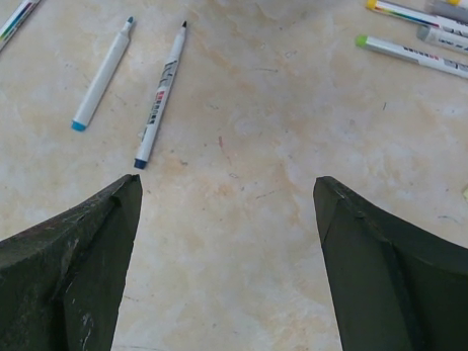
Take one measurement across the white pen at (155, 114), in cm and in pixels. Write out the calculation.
Physical span: about 13.5 cm
Edges: (139, 167), (185, 21)
Span in the image = sqrt((185 - 139)^2 + (167 - 21)^2) = 153 px
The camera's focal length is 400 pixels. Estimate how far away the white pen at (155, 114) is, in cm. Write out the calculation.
Distance = focal length * physical span / span in the image = 400 * 13.5 / 153 = 35.3 cm
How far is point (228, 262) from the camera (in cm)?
31.8
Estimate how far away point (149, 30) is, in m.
0.358
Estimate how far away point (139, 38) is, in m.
0.357
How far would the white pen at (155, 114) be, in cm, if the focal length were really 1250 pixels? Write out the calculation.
Distance = focal length * physical span / span in the image = 1250 * 13.5 / 153 = 110.3 cm
